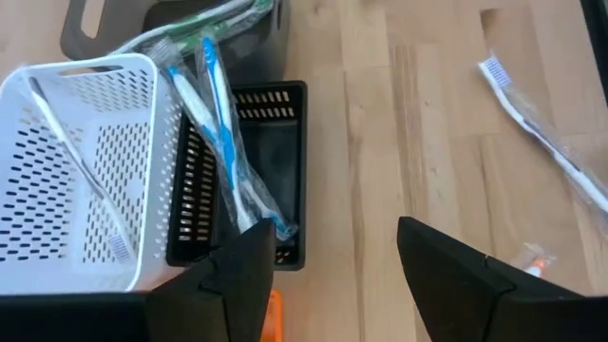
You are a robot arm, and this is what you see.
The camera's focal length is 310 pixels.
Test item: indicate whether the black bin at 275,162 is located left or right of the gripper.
For alignment with the black bin at 275,162, the direction of travel is left.
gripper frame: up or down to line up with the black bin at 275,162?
For pointing at the black bin at 275,162, the required vertical shift in gripper coordinates is down.
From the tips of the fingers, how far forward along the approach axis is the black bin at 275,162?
The approach depth from the fingertips to the black bin at 275,162 is about 19.1 cm.
